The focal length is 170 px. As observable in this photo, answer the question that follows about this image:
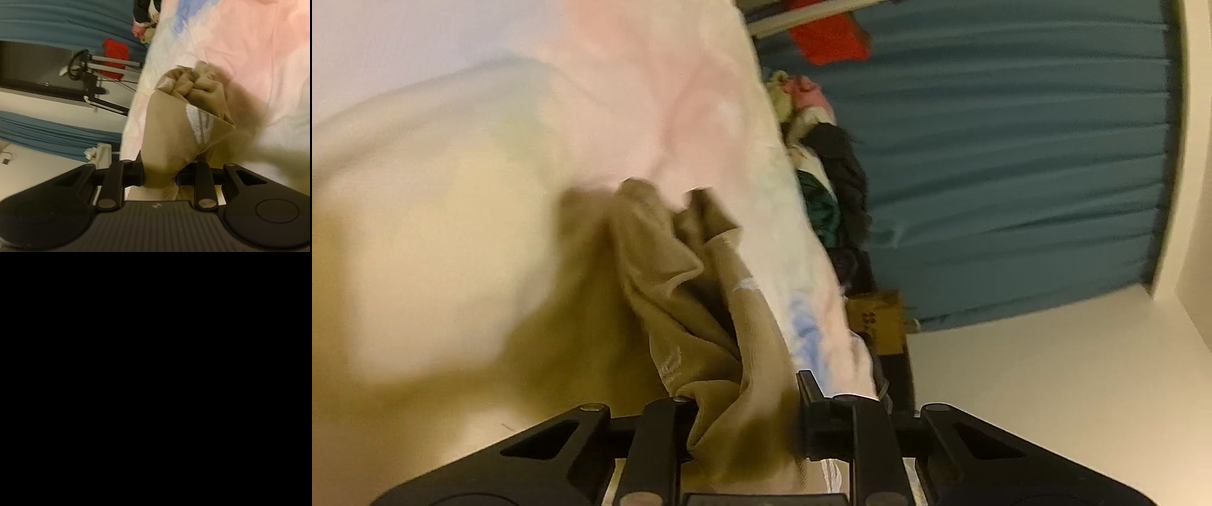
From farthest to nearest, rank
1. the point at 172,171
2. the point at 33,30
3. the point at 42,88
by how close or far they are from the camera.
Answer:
the point at 42,88 → the point at 33,30 → the point at 172,171

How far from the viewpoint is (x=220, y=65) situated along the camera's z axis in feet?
0.776

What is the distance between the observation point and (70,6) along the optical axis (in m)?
1.182

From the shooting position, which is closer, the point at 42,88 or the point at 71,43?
the point at 71,43

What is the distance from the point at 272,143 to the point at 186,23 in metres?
0.353

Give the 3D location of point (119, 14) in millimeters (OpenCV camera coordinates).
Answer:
(-336, -1031, 1344)

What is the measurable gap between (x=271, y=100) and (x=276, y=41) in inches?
2.58

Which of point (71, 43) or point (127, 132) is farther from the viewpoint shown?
point (71, 43)

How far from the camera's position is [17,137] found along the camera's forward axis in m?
1.780

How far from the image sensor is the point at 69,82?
1.842 metres

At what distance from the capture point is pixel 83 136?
6.516 ft

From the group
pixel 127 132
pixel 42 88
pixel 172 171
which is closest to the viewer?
pixel 172 171

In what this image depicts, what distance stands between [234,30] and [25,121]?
233.0 centimetres

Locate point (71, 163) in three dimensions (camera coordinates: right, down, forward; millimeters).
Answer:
(-1102, 510, 2047)

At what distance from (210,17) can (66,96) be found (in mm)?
2021

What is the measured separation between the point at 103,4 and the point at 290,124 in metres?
1.698

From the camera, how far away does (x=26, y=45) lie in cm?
142.1

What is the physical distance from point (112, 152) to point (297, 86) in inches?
79.90

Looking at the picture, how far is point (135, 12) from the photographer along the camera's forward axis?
106.0 cm

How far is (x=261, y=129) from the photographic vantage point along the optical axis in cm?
15.5

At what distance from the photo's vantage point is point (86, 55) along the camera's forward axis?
118.7 centimetres

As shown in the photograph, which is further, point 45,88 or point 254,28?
point 45,88

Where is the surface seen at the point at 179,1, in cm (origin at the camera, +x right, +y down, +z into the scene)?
(7.1, -37.2, 41.3)
